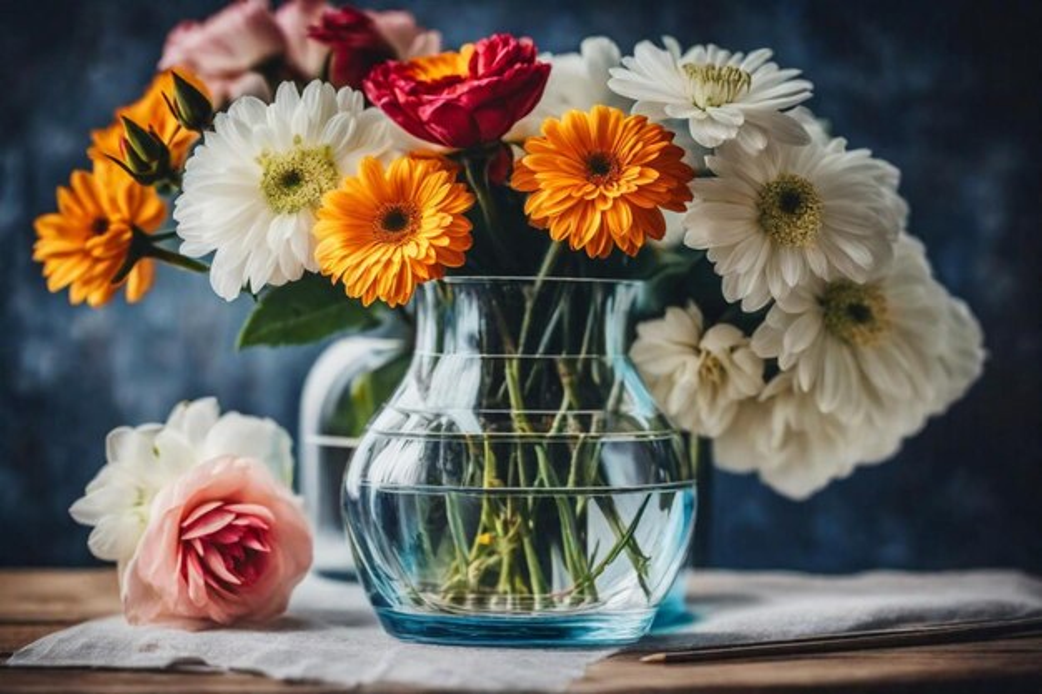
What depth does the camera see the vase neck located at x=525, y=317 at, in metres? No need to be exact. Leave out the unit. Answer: 0.98
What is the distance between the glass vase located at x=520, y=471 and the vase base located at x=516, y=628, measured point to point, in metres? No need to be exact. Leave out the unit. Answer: 0.07
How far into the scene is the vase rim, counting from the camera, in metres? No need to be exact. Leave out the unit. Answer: 0.98
